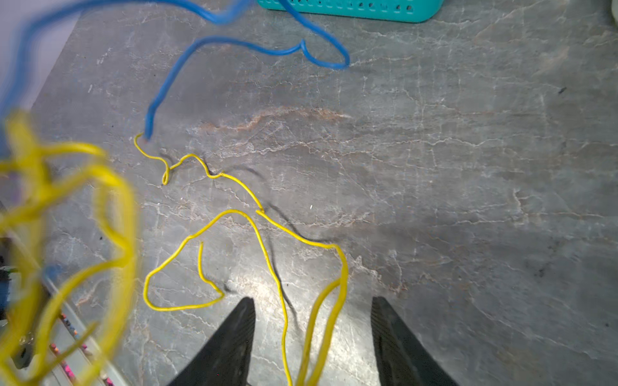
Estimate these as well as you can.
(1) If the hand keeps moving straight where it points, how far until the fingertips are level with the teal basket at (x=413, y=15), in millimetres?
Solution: Roughly 154 mm.
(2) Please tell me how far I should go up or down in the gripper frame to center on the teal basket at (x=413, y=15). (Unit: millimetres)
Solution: Up: 124 mm.
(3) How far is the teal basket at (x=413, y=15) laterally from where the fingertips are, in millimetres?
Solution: Right: 85 mm.
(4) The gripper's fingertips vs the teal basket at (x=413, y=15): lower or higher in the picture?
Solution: Lower.
